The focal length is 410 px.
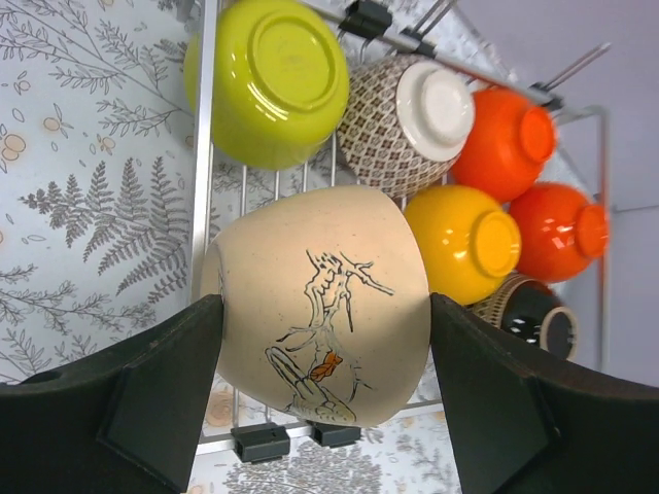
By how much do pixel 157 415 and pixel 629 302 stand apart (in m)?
0.597

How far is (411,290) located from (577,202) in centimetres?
32.1

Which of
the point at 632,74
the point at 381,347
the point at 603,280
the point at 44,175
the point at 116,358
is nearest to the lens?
the point at 116,358

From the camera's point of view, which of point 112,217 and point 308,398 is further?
point 112,217

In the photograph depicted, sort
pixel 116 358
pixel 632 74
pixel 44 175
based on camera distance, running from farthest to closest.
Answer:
pixel 632 74 → pixel 44 175 → pixel 116 358

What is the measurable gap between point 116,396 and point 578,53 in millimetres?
550

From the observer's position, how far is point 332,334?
137 millimetres

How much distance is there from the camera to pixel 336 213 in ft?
0.476

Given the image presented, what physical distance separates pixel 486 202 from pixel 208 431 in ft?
0.926

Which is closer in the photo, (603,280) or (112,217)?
(112,217)

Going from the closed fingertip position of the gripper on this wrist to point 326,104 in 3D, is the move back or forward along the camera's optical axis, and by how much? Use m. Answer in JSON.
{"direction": "forward", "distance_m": 0.105}

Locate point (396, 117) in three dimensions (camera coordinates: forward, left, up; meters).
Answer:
(0.280, -0.046, 0.093)

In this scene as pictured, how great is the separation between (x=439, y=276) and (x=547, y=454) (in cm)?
25.3

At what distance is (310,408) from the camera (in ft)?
0.481

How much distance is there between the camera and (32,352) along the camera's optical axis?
254 millimetres

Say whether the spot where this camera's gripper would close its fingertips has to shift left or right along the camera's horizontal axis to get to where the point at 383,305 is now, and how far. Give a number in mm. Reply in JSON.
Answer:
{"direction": "right", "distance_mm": 19}

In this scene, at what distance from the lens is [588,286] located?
564 millimetres

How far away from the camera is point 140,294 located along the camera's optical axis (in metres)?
0.285

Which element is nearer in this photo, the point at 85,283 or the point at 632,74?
the point at 85,283

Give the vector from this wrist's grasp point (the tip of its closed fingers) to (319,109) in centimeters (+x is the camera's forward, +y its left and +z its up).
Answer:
(10.3, 0.5, 10.8)

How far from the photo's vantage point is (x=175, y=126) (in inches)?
11.68

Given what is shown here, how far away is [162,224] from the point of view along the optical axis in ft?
0.957

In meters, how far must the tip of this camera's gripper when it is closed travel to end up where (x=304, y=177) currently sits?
0.209

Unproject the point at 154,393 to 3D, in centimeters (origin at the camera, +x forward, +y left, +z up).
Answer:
(8.9, 3.9, -3.1)

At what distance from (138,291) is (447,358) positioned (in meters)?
0.234

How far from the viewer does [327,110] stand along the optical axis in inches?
10.09

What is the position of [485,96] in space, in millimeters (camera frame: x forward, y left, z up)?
(346, -134, 134)
